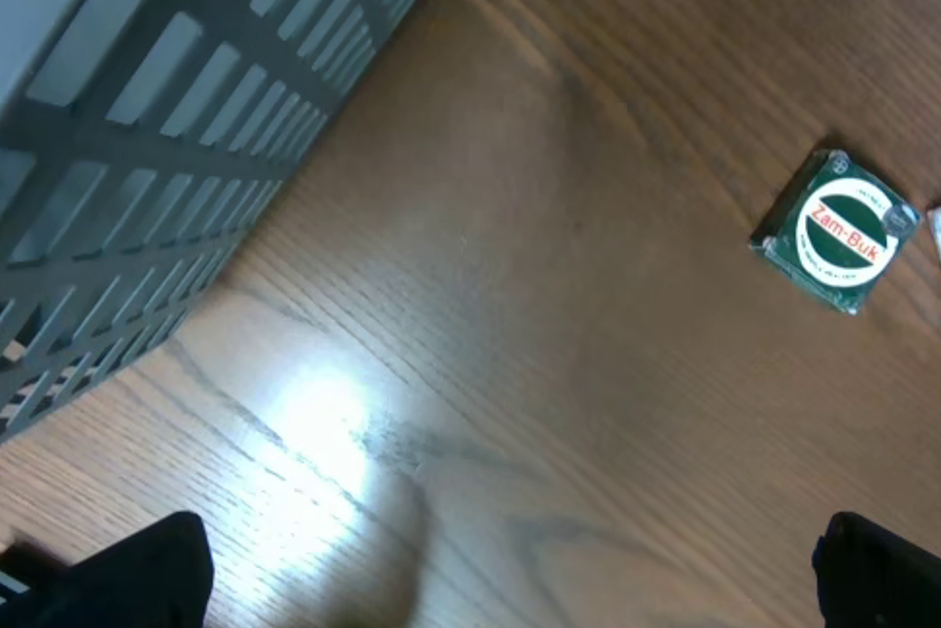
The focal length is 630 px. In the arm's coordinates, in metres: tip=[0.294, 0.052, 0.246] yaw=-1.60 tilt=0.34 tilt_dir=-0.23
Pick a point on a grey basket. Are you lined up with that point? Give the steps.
Grey basket: pixel (109, 105)
Going straight down, the gripper lands at: (474, 332)
Gap right in the picture: about -0.077 m
Gap up in the picture: about 0.075 m
Picture right, in the arm's axes = (cos(yaw), sin(yaw)) = (cos(-1.60), sin(-1.60)) = (-0.029, -1.000)
Picture up, in the arm's axes = (-sin(yaw), cos(yaw)) = (1.000, -0.029)
Move = gap right * picture right + gap up * picture up = -0.077 * (-0.029, -1.000) + 0.075 * (1.000, -0.029) = (0.077, 0.075) m
Target = tip + move = (0.294, 0.052) + (0.077, 0.075) = (0.371, 0.127) m
Distance to move = sqrt(0.077^2 + 0.075^2) = 0.107 m
Lined up (within 0.02 m)? 0.107 >= 0.02, so no
